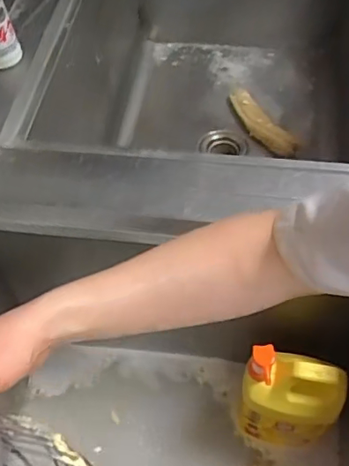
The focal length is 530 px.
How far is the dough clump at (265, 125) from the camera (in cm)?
135.4
